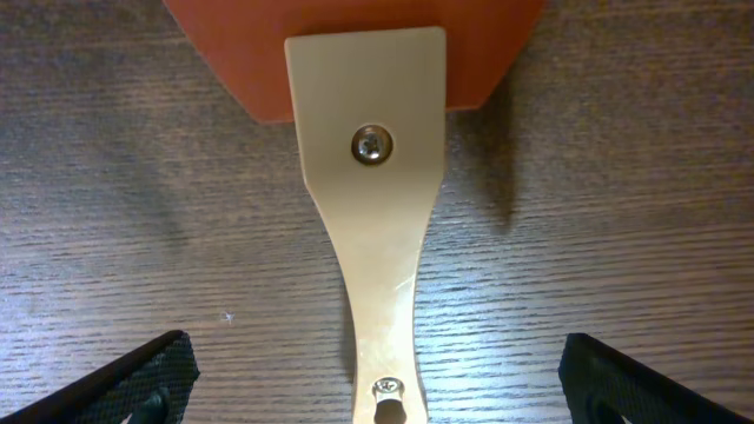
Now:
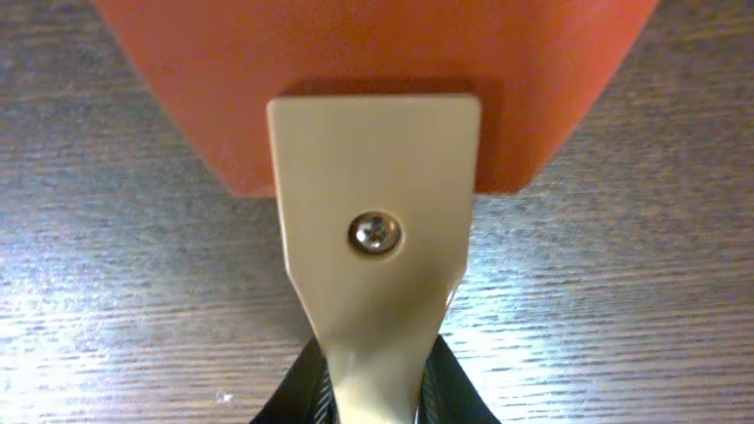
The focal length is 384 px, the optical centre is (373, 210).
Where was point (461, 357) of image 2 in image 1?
[426, 278]
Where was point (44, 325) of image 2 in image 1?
[69, 252]
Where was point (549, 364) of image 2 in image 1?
[497, 284]
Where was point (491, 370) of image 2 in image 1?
[451, 289]
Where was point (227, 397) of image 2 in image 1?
[229, 317]
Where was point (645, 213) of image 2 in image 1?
[567, 155]
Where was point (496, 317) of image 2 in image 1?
[454, 242]
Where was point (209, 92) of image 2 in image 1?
[231, 42]
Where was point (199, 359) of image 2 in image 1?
[205, 282]
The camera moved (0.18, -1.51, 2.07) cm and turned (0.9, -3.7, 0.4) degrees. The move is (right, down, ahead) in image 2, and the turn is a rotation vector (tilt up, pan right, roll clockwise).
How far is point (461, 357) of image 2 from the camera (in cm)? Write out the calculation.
In image 1: (426, 278)
Lens distortion: small
Corrected for the turn = (426, 278) rotated by (-0.9, 3.7, -0.4) degrees = (452, 285)
Parallax in y = 285 − 357 = -72 px
Pixels from centre = 285 − 210 = 75 px
Depth = (focal length × move down − pixels from centre × move ahead) / parallax = (384 × (-1.51) − 75 × 2.07) / (-72) = (-579.84 − 155.25) / (-72) = -735.09 / (-72) = 10.2 cm
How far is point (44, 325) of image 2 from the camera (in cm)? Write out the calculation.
In image 1: (69, 252)
Lens distortion: small
Corrected for the turn = (69, 252) rotated by (-0.9, 3.7, -0.4) degrees = (107, 258)
Parallax in y = 258 − 325 = -67 px
Pixels from centre = 258 − 210 = 48 px
Depth = (focal length × move down − pixels from centre × move ahead) / parallax = (384 × (-1.51) − 48 × 2.07) / (-67) = (-579.84 − 99.36) / (-67) = -679.2 / (-67) = 10.1 cm
